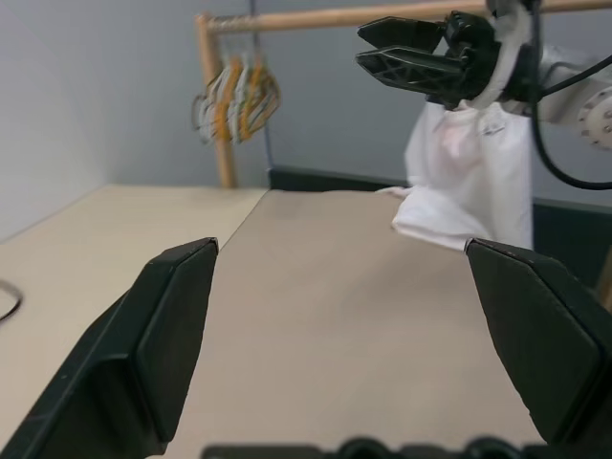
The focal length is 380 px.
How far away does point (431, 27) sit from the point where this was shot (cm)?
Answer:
I'd say 31.1 cm.
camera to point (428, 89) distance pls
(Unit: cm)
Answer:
28.9 cm or so.
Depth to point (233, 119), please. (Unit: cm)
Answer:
62.6 cm, roughly.
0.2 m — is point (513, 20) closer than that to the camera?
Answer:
No.
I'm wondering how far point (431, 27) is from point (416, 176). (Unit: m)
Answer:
Looks like 0.378 m.
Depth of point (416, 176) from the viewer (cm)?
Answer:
That's 67.0 cm.
